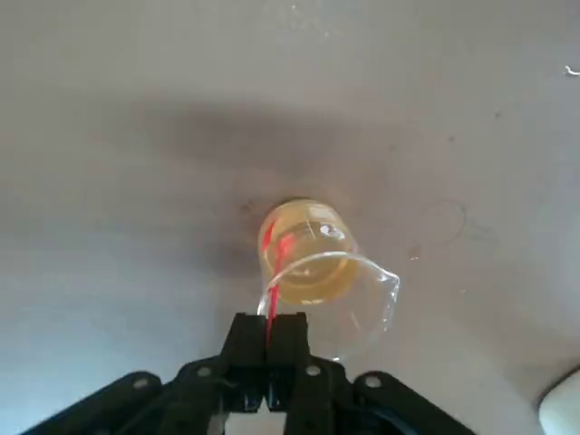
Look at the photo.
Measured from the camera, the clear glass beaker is 27.1 cm away.
